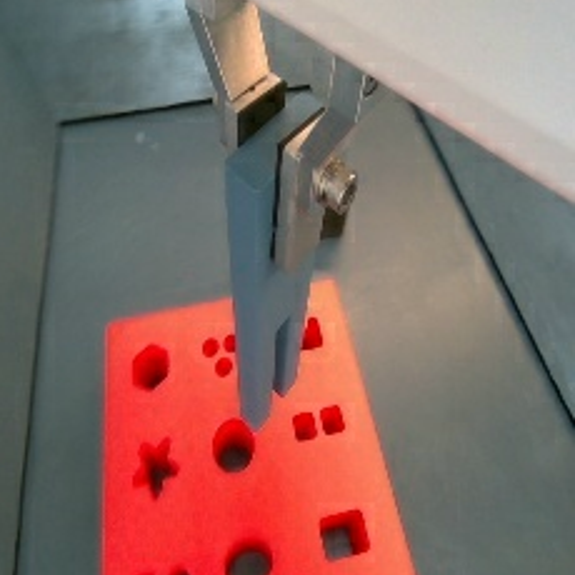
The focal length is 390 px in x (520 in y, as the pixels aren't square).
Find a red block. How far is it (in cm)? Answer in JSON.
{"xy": [256, 483], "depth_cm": 31.4}
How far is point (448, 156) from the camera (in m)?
0.536
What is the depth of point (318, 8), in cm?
7.6
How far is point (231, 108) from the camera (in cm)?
12.2
